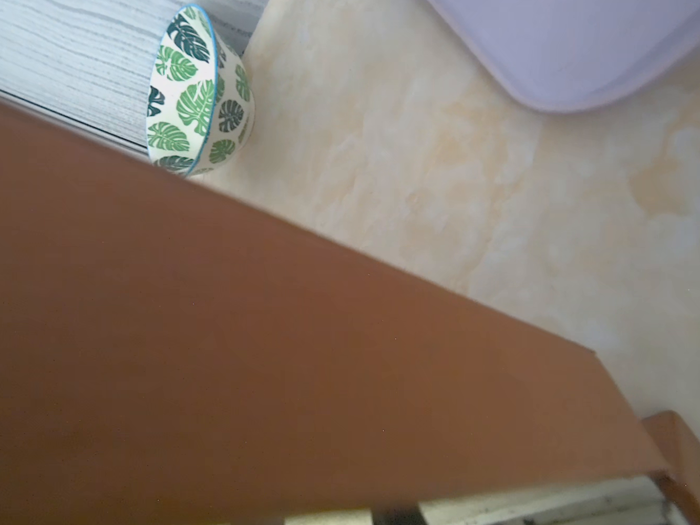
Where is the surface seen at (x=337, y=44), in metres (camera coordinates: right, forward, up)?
(-0.009, 0.229, 0.132)

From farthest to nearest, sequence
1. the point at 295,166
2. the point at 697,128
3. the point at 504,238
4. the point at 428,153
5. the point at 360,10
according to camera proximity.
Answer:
the point at 295,166 → the point at 360,10 → the point at 428,153 → the point at 504,238 → the point at 697,128

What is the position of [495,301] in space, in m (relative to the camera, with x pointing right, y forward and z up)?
(0.065, 0.165, -0.017)

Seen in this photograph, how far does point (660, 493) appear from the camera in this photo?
0.09 m

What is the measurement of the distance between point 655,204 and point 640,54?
0.05 meters

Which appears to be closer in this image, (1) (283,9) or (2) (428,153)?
(2) (428,153)

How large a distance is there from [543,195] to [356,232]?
0.10m

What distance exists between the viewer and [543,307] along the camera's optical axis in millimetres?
152

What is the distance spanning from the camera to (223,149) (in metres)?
0.26

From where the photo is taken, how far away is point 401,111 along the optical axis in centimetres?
19.6

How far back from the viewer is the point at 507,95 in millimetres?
162

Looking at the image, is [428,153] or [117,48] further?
[117,48]

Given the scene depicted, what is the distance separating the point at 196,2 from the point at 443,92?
21.4 cm

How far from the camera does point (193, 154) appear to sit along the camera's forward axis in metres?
0.30

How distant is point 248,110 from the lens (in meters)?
0.26

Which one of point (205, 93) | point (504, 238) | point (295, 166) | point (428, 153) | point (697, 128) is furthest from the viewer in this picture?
point (205, 93)

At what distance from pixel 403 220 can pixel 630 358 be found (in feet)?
0.36

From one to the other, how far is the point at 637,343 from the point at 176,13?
0.34 meters

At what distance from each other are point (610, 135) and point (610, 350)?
75 mm

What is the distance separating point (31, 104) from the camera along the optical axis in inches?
10.77

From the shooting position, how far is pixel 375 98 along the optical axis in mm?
208

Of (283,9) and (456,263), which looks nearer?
(456,263)

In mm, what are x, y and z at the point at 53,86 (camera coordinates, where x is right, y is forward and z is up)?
(-243, 270, 134)
